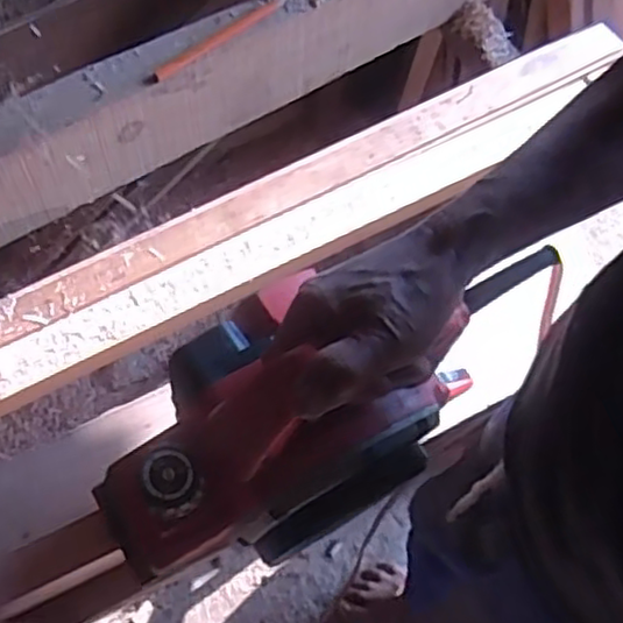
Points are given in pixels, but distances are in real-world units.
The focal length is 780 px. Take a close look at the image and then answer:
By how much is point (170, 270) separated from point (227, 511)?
0.343 meters

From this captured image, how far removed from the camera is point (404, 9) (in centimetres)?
91.2

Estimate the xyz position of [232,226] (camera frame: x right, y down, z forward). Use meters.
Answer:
(-0.086, -0.091, 0.829)

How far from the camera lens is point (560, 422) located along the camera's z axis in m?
0.426

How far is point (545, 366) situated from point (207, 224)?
44.9 cm

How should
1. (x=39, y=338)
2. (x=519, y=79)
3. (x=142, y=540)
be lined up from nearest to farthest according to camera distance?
(x=142, y=540)
(x=39, y=338)
(x=519, y=79)

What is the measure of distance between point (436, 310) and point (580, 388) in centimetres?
8.1

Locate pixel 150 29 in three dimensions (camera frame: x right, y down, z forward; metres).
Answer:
(-0.228, -0.400, 1.080)

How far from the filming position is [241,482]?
47.5 cm

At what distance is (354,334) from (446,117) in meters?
0.562

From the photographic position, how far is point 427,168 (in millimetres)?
843

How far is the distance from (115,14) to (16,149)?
0.381 m

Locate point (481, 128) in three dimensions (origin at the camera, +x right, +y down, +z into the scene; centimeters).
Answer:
(18.2, -20.0, 87.3)

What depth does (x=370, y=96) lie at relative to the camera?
1.492 meters

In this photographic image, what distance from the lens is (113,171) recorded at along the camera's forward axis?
81.7cm

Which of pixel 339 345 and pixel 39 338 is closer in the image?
pixel 339 345

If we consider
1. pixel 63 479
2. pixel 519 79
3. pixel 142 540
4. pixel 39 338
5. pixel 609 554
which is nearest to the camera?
pixel 609 554

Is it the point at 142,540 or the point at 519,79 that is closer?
the point at 142,540

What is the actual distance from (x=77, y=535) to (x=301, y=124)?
108.7 cm

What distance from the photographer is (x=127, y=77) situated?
75.9 cm

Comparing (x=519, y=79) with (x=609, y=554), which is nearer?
(x=609, y=554)

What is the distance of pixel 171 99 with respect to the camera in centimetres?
79.2

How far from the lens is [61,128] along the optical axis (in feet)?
2.387
